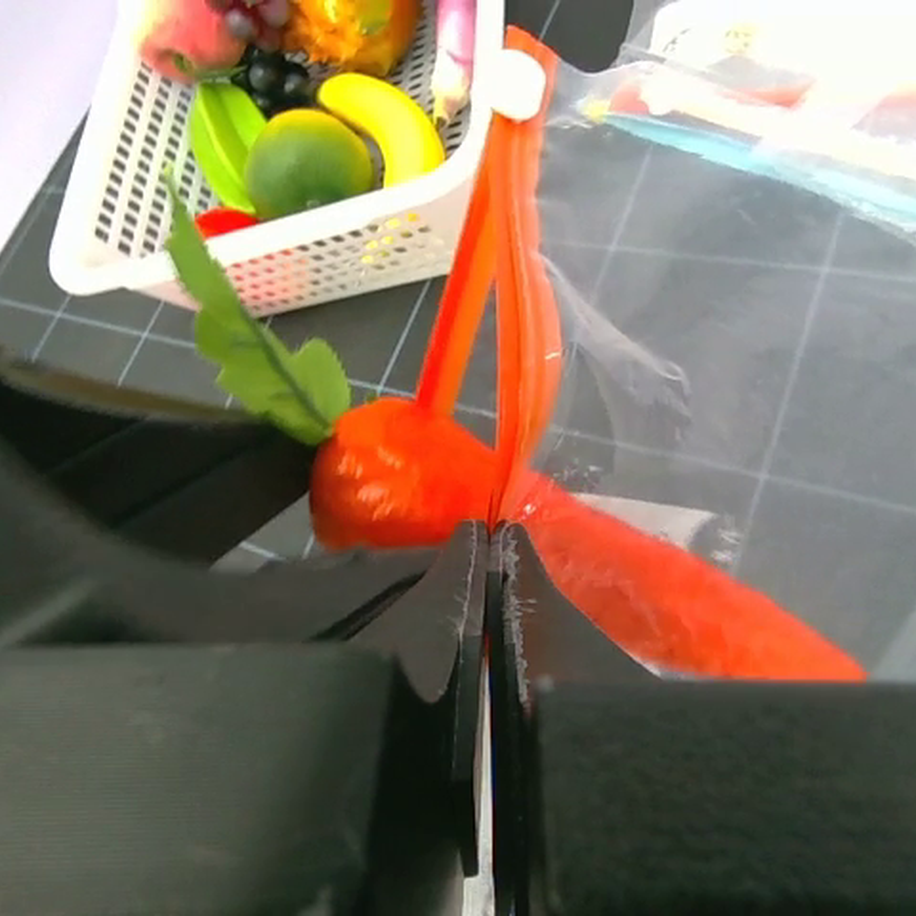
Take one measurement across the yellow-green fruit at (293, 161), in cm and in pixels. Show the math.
Actual span: about 6.9 cm
Endpoints: (244, 177), (361, 141)
Apparent span = sqrt((361 - 244)^2 + (177 - 141)^2) = 122 px
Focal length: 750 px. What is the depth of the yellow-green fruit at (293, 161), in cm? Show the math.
Distance from the camera = focal length * actual span / apparent span = 750 * 6.9 / 122 = 42.4 cm
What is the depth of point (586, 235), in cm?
41.1
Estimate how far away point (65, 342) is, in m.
0.55
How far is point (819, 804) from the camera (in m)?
0.03
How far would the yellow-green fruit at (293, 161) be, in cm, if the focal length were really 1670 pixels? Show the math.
Distance from the camera = focal length * actual span / apparent span = 1670 * 6.9 / 122 = 94.5 cm
